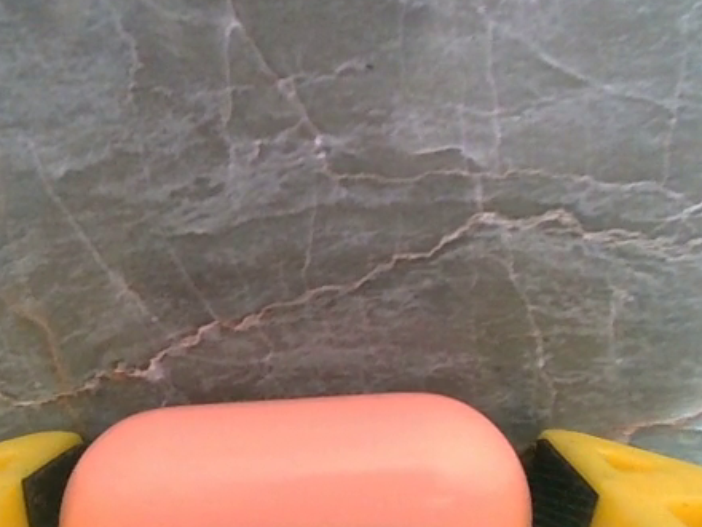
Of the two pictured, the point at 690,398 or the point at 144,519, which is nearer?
the point at 144,519

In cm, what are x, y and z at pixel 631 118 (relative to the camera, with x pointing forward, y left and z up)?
(7.7, -3.4, 1.7)

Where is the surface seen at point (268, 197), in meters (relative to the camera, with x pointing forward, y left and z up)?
(0.077, 0.010, 0.008)

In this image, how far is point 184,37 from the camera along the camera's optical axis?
6.8 cm

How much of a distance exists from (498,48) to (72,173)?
0.053 m

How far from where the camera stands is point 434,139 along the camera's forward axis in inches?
2.97

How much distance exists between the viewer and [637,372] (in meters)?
0.092

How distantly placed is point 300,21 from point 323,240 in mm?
27

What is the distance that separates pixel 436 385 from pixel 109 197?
0.168 feet

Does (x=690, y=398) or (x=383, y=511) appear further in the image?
(x=690, y=398)

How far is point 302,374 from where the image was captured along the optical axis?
0.088 metres

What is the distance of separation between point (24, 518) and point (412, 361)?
0.174 ft

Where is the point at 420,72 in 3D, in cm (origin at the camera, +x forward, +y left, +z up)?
(7.2, -0.8, 2.2)

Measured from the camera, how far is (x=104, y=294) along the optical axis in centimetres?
8.0

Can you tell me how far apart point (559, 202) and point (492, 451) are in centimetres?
3.2

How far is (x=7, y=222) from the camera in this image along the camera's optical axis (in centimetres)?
7.5

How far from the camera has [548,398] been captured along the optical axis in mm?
92

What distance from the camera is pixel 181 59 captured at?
0.069m

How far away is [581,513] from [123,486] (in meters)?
0.056

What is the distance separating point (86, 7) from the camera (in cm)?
6.6
